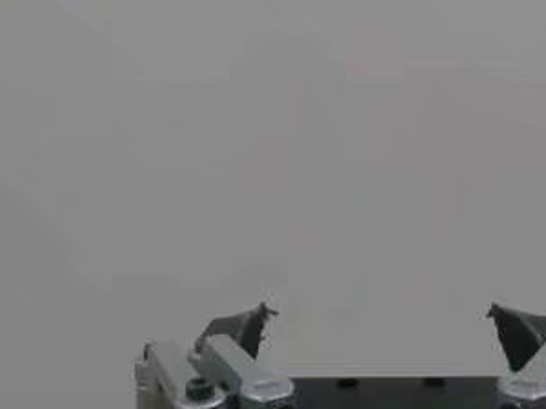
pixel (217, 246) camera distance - 67 cm.
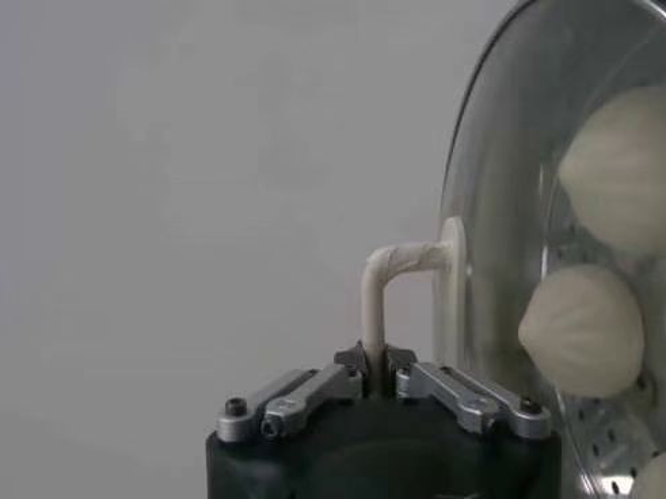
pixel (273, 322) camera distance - 54 cm.
